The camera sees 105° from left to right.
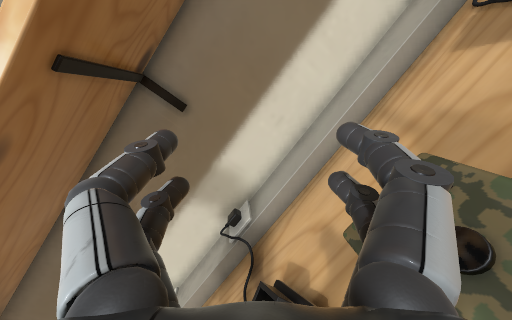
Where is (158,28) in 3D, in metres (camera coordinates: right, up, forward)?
(-0.180, 0.243, 0.362)

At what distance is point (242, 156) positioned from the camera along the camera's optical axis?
503 millimetres

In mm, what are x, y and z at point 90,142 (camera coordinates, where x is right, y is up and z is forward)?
(-338, 36, 401)

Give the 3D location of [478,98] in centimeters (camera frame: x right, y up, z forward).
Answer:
(27.8, 7.7, 24.6)

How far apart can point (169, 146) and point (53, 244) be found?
0.668m

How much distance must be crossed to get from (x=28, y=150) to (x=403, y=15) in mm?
712

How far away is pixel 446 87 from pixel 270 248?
0.409 meters

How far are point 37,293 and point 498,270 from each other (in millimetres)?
933

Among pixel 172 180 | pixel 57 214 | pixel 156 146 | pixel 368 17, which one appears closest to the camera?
pixel 156 146

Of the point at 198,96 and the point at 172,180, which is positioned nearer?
the point at 172,180

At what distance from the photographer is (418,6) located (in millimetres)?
397

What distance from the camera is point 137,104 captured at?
436mm

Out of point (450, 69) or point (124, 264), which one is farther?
point (450, 69)

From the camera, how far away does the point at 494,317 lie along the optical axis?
98 mm

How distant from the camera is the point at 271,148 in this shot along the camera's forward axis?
1.661 feet

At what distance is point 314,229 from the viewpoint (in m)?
0.346

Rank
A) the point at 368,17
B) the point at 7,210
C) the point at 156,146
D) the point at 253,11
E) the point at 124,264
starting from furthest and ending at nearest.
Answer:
the point at 368,17 → the point at 253,11 → the point at 7,210 → the point at 156,146 → the point at 124,264

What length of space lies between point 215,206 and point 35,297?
58.3cm

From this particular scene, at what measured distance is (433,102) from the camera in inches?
11.62

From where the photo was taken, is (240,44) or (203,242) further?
(203,242)

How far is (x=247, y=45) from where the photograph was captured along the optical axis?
0.425m

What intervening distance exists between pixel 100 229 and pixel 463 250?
0.180 metres

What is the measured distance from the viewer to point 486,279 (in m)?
0.107
